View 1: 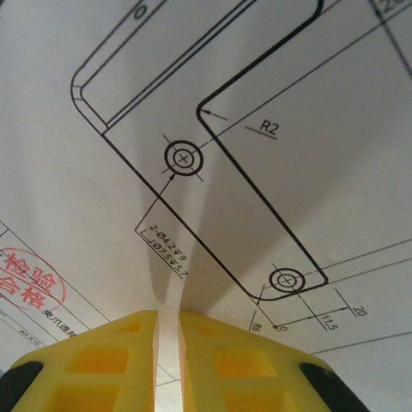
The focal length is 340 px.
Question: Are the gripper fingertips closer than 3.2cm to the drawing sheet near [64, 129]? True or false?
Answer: false

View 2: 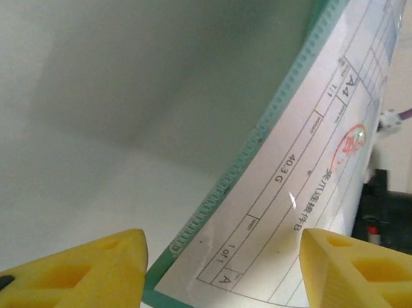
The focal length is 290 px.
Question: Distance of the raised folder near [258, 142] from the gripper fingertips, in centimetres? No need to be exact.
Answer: approximately 3cm

